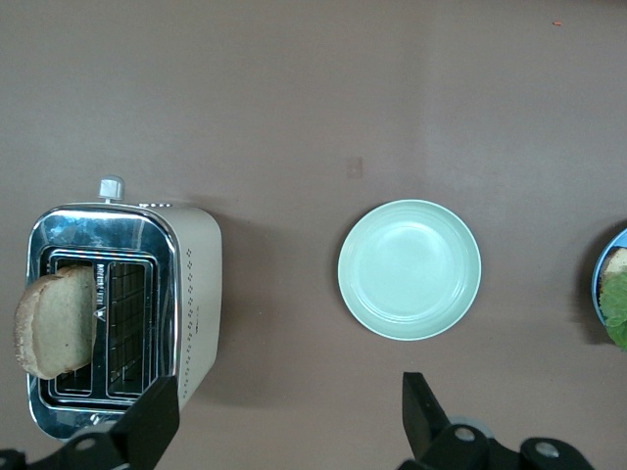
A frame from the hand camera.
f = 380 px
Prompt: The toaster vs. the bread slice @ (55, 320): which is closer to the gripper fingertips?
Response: The toaster

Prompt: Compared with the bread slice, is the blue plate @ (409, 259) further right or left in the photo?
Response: Right

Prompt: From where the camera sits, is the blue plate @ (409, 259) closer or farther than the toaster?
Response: Farther

